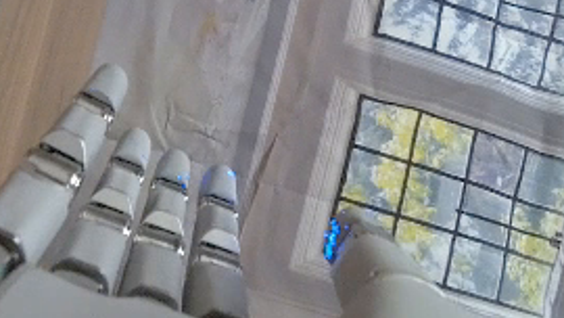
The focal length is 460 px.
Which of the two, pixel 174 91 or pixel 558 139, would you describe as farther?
pixel 558 139

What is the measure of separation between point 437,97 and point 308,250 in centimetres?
21.2

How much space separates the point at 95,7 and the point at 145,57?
73 millimetres

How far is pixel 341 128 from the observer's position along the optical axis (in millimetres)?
530

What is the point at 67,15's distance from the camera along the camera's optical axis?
36.3 cm

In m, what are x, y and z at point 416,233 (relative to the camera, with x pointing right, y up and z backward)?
(0.137, -0.075, -0.540)

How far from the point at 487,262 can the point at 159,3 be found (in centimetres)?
44.5

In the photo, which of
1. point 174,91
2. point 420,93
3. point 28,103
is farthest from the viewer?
point 420,93

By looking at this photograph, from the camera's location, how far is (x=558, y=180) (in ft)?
1.97

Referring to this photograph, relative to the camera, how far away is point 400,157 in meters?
0.54

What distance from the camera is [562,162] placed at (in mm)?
602

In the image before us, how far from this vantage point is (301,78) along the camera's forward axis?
526mm

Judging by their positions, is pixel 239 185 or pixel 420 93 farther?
pixel 420 93

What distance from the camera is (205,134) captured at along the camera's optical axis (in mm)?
496

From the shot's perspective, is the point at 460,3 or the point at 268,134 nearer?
the point at 268,134

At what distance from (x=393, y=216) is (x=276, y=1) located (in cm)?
25.1

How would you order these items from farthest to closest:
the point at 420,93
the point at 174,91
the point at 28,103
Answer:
the point at 420,93
the point at 174,91
the point at 28,103

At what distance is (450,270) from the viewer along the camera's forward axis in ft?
1.79

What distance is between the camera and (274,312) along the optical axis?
49.1cm

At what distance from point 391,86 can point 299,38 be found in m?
0.11

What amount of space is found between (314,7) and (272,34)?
0.179 ft

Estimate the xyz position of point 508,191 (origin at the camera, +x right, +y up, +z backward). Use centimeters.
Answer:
(24.0, -3.6, -57.9)

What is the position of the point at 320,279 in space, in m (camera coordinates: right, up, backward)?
(0.036, -0.119, -0.507)
